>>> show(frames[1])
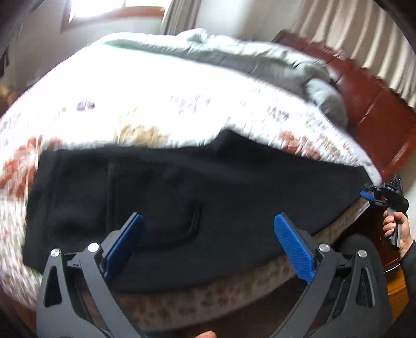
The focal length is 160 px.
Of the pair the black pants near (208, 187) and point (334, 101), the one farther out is point (334, 101).
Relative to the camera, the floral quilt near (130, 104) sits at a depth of 33.0 centimeters.
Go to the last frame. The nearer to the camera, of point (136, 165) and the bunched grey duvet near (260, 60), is point (136, 165).
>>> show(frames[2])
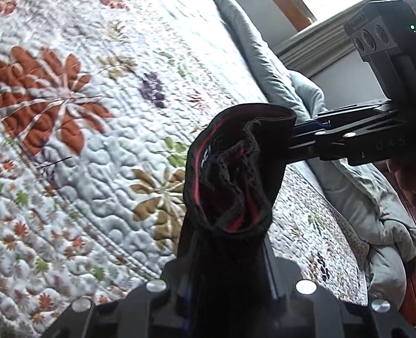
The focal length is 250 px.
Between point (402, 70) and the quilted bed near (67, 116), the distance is 32.6 centimeters.
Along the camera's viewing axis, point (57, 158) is 22.5 centimeters out.
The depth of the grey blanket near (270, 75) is 111.9 centimeters.
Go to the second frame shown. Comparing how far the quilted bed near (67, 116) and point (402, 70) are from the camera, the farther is the quilted bed near (67, 116).
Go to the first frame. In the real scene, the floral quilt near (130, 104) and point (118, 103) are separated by 3.6 centimeters, point to point.
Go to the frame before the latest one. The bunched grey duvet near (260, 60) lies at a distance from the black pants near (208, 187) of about 91.4 centimeters.
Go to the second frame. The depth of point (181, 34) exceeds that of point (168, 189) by 38.6 centimeters.
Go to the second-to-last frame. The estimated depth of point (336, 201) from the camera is 27.2 centimeters.
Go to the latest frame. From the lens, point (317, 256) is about 60.2 centimeters away.
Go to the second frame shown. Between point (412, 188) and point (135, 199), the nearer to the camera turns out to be point (412, 188).
